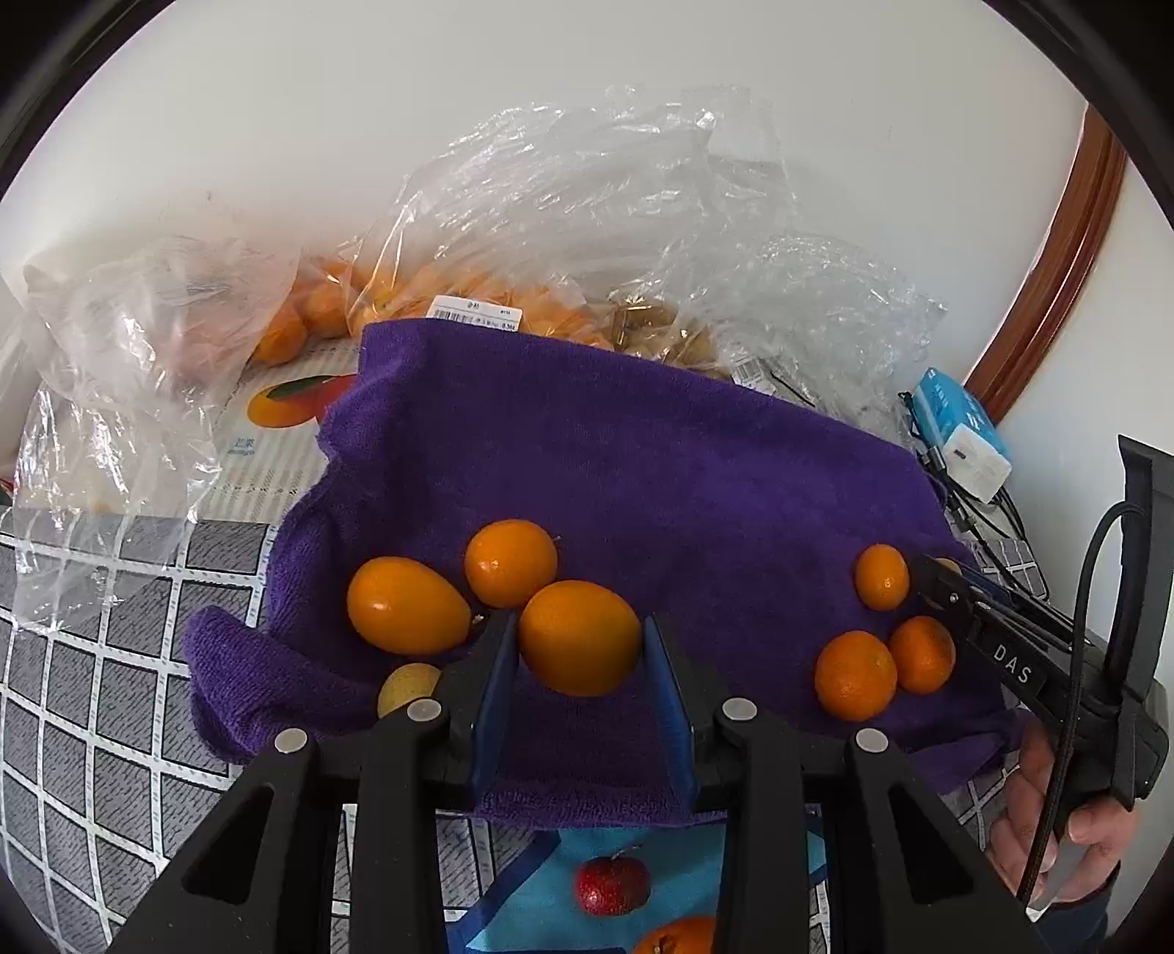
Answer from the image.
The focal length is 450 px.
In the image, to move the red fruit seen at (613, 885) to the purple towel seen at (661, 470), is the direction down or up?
up
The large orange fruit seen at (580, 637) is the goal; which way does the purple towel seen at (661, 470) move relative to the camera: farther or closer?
closer
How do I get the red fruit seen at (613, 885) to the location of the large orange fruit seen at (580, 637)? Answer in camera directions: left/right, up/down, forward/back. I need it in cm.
left: 1.0, up: 7.9, forward: 0.8
